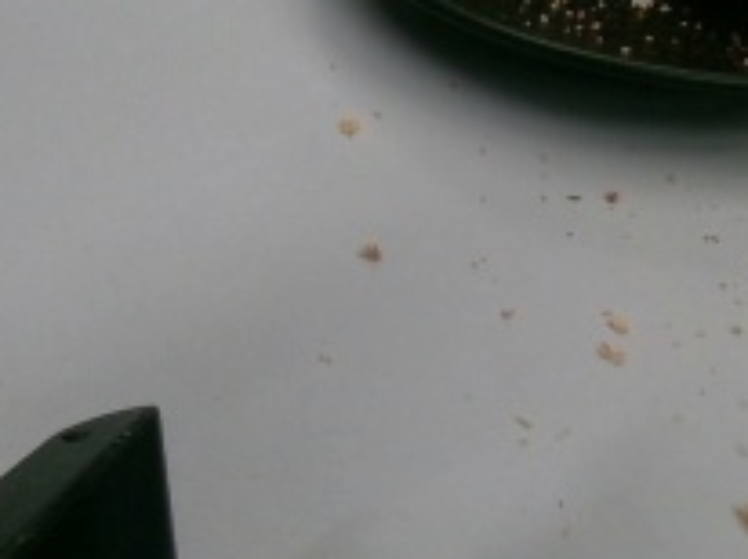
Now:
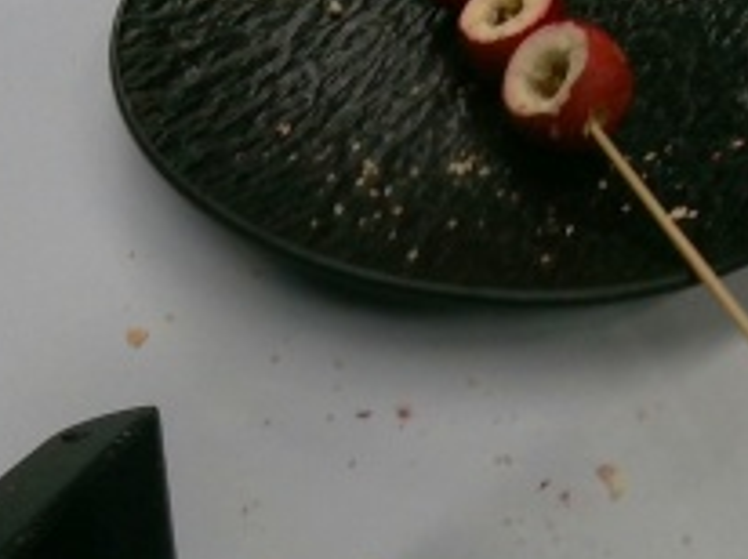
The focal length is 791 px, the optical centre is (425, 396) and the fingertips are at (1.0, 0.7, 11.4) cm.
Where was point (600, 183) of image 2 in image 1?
out of view
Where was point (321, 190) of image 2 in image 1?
[521, 7]
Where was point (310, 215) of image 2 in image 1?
[514, 18]
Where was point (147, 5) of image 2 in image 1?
out of view
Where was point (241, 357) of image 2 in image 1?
[450, 147]
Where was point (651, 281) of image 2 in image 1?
out of view
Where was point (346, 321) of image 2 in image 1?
[548, 126]
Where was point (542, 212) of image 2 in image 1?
[727, 38]
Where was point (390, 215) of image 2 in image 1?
[590, 29]
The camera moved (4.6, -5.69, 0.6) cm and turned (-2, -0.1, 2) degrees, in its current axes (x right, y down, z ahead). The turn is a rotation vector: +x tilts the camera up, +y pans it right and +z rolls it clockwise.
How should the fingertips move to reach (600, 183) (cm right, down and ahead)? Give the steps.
Same point in image 1: out of view, so can't triangulate
Estimated depth ≈ 20.0 cm
Right of the camera = (x − centre x) × depth / focal length = (600 − 425) × 20.0 / 791 = 4.4 cm
Down from the camera = (y − centre y) × depth / focal length = (183 − 396) × 20.0 / 791 = -5.4 cm
From the fingertips = (right, down, depth) − fingertips = (4.4, -5.4, 20.0) − (1.0, 0.7, 11.4) = (3.4, -6.1, 8.6) cm
Would the fingertips close on that exact spot? no
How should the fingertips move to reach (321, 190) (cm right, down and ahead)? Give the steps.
Same point in image 1: (521, 7)
Lens distortion: small
Corrected for the turn = (521, 7) rotated by (2, 0.1, -2) degrees = (510, -31)
Disparity in y = -31 − 190 = -221 px
Pixels from centre = -31 − 396 = -427 px
Depth = (focal length × move down − pixels from centre × move ahead) / disparity = (791 × (-5.69) − (-427) × 0.6) / (-221) = (-4500.79 − (-256.2)) / (-221) = -4244.59 / (-221) = 19.2 cm
Right of the camera = (x − centre x) × depth / focal length = (321 − 425) × 19.2 / 791 = -2.5 cm
Down from the camera = (y − centre y) × depth / focal length = (190 − 396) × 19.2 / 791 = -5.0 cm
From the fingertips = (right, down, depth) − fingertips = (-2.5, -5.0, 19.2) − (1.0, 0.7, 11.4) = (-3.5, -5.7, 7.8) cm
Would the fingertips close on that exact spot? no
